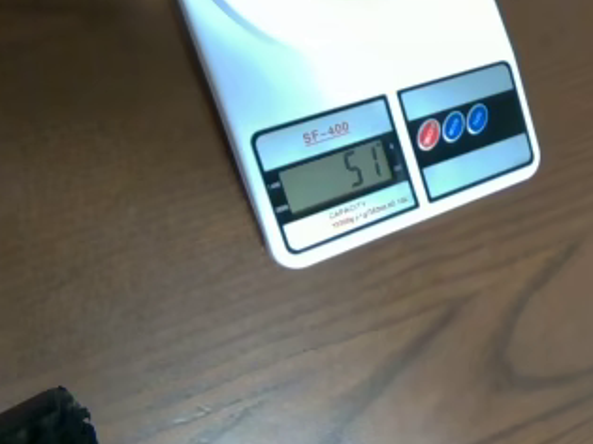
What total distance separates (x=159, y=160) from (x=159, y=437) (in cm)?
11.7

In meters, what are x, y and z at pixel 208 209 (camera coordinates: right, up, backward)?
(-0.038, 0.006, -0.279)

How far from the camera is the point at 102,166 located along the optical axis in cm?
27.0

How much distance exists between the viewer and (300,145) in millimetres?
271

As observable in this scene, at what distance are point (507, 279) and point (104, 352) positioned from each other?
0.647ft

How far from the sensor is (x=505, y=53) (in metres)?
0.303

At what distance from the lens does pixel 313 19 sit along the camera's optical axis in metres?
0.262

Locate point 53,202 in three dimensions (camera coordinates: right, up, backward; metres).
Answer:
(-0.097, 0.008, -0.264)

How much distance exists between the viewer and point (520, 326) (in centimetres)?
31.3

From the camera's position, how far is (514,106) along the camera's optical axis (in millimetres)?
303

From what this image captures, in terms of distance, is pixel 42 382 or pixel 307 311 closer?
pixel 42 382

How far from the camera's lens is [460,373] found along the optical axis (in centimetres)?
30.1

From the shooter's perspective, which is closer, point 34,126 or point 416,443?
point 34,126

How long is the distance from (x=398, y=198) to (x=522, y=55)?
0.124m

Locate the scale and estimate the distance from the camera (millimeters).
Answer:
(343, 51), 278 millimeters

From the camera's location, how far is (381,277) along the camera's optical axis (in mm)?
296

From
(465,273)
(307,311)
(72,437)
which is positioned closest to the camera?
(72,437)
